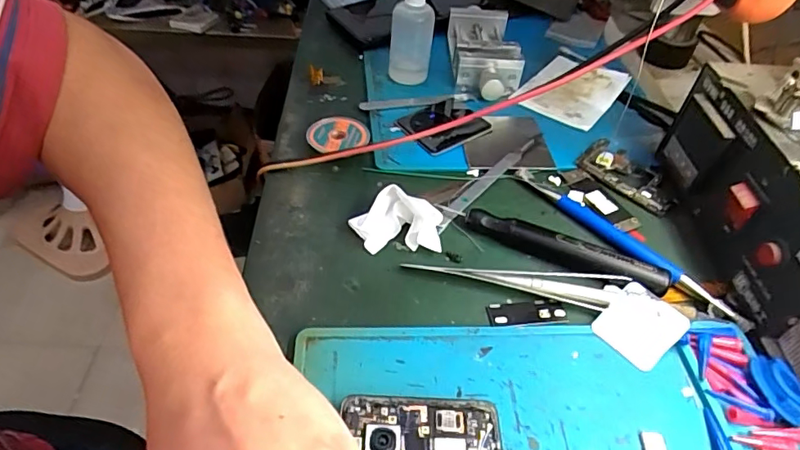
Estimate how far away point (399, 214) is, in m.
0.31
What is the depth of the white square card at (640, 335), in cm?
28.1
